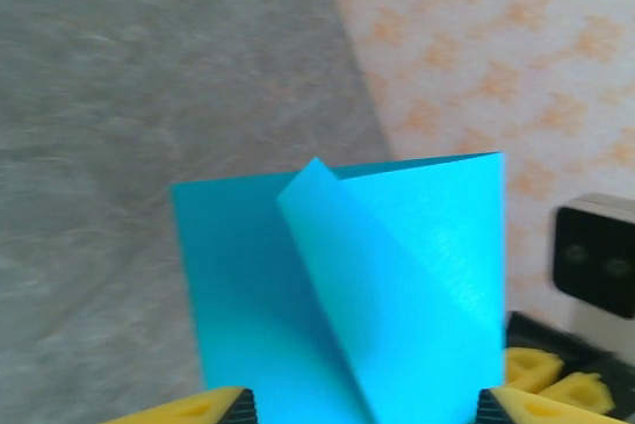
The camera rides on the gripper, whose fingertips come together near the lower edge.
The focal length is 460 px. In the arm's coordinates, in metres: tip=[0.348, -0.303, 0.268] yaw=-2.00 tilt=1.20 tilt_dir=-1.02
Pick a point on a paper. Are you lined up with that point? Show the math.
Paper: pixel (333, 307)
Where the gripper would land, going straight down: (260, 414)
Offset right in the picture ≈ 0.000 m
Offset up in the picture ≈ 0.023 m
Picture right, in the arm's axes = (cos(yaw), sin(yaw)) = (cos(-2.00), sin(-2.00)) = (-0.416, -0.909)
Picture up, in the arm's axes = (-sin(yaw), cos(yaw)) = (0.909, -0.416)
Move = offset right × picture right + offset up × picture up = 0.000 × (-0.416, -0.909) + 0.023 × (0.909, -0.416) = (0.021, -0.010) m
New position = tip + move = (0.348, -0.303) + (0.021, -0.010) = (0.369, -0.313) m
Distance to move = √(0.021² + (-0.010)²) = 0.023 m
Lined up (within 0.02 m)? 0.023 ≥ 0.02, so no
